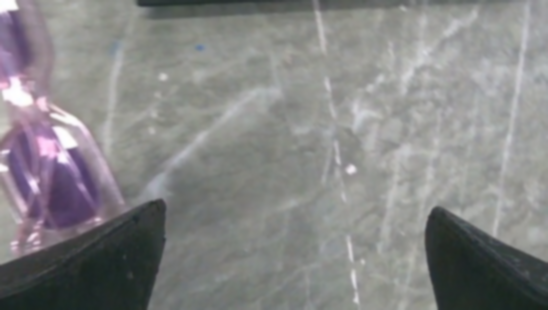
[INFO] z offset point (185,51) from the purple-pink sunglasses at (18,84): 38 mm.
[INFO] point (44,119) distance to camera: 221 mm.
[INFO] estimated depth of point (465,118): 330 mm.
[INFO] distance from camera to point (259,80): 269 mm.
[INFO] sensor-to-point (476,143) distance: 333 mm.
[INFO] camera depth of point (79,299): 99 mm.
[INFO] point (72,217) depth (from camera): 222 mm.
